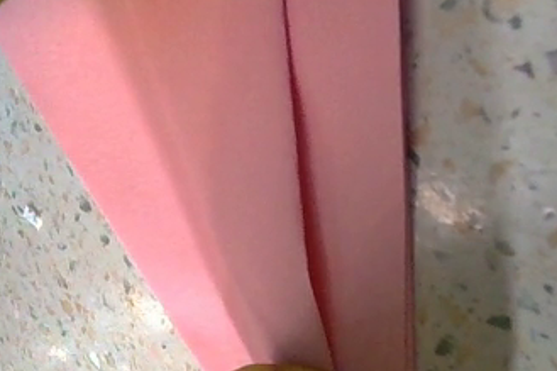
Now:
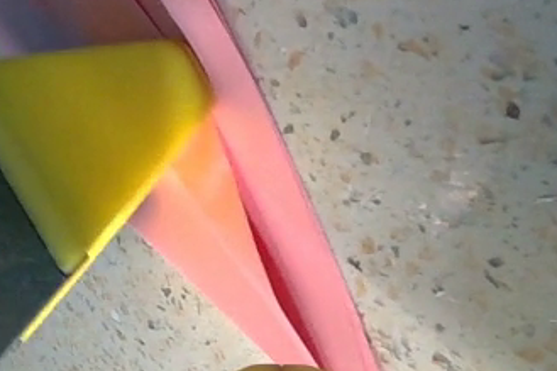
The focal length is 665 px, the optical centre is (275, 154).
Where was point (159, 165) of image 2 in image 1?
moved
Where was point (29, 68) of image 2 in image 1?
moved
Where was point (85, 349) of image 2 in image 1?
[42, 365]
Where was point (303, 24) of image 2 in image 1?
out of view
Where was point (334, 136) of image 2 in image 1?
out of view
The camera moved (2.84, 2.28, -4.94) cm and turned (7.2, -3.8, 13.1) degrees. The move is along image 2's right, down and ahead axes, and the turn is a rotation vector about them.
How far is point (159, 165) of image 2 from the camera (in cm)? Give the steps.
In image 1: it moved, so can't triangulate
Estimated depth ≈ 11.0 cm
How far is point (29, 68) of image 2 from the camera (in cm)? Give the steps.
In image 1: it moved, so can't triangulate
Estimated depth ≈ 9.9 cm
